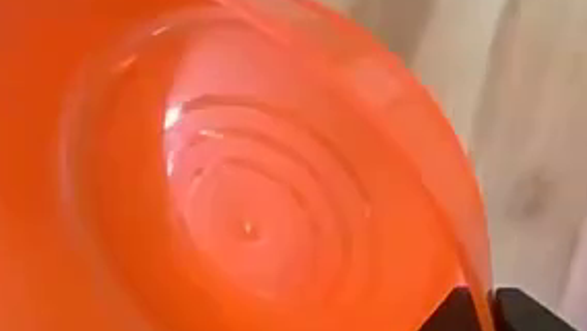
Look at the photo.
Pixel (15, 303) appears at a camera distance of 16.0 cm.
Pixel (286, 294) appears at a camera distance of 15.5 cm.
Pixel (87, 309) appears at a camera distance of 16.4 cm.
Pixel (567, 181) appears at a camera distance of 23.3 cm.
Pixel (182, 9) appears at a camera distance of 13.8 cm.
